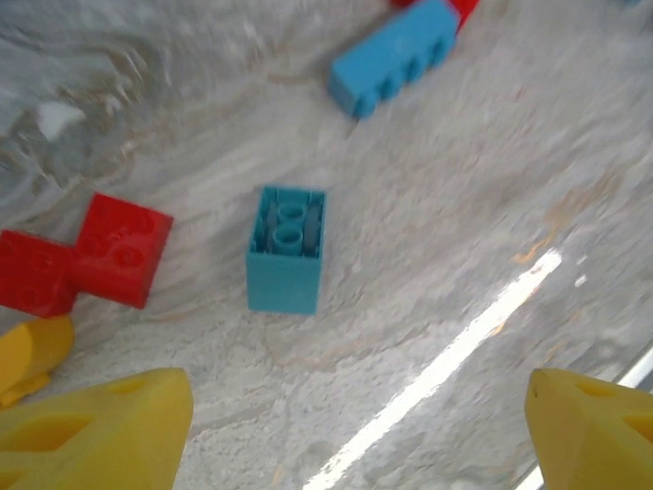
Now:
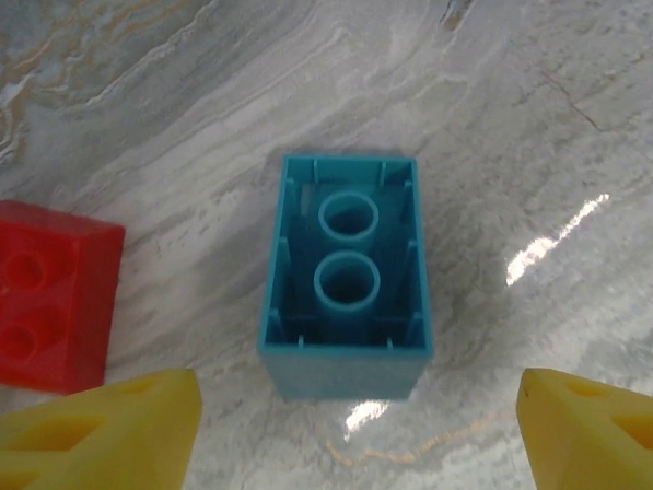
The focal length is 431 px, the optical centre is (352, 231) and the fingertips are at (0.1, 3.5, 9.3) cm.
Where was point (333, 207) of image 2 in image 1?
[285, 209]
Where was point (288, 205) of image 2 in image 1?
[263, 207]
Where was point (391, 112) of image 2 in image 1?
[317, 170]
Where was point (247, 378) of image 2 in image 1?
[228, 308]
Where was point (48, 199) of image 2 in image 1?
[135, 198]
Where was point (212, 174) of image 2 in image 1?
[225, 194]
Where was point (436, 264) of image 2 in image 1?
[337, 248]
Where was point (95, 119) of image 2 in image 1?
[168, 162]
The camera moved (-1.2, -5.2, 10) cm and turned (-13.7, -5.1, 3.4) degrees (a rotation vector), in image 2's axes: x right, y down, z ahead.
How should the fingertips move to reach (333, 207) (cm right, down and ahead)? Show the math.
Match in image 1: (285, 209)
Lens distortion: small
Without the rotation = (285, 209) rotated by (13.7, 5.1, -3.4) degrees = (318, 106)
Shift in y = 106 - 207 = -101 px
Pixels from centre = 106 - 231 = -125 px
Depth = (focal length * move down - pixels from centre * move ahead) / shift = (431 * (-5.2) - (-125) * 10) / (-101) = (-2241.2 - (-1250)) / (-101) = -991.2 / (-101) = 9.8 cm
Right of the camera = (x - centre x) * depth / focal length = (333 - 352) * 9.8 / 431 = -0.4 cm
Down from the camera = (y - centre y) * depth / focal length = (207 - 231) * 9.8 / 431 = -0.5 cm
From the fingertips = (right, down, depth) - fingertips = (-0.4, -0.5, 9.8) - (0.1, 3.5, 9.3) = (-0.5, -4.0, 0.5) cm
Would closing now pinch that exact spot? no
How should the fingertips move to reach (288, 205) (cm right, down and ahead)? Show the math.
Match in image 1: (263, 207)
Lens distortion: small
Without the rotation = (263, 207) rotated by (13.7, 5.1, -3.4) degrees = (295, 106)
Shift in y = 106 - 205 = -99 px
Pixels from centre = 106 - 231 = -125 px
Depth = (focal length * move down - pixels from centre * move ahead) / shift = (431 * (-5.2) - (-125) * 10) / (-99) = (-2241.2 - (-1250)) / (-99) = -991.2 / (-99) = 10.0 cm
Right of the camera = (x - centre x) * depth / focal length = (288 - 352) * 10.0 / 431 = -1.5 cm
Down from the camera = (y - centre y) * depth / focal length = (205 - 231) * 10.0 / 431 = -0.6 cm
From the fingertips = (right, down, depth) - fingertips = (-1.5, -0.6, 10.0) - (0.1, 3.5, 9.3) = (-1.6, -4.1, 0.7) cm
Would closing now pinch that exact spot? no
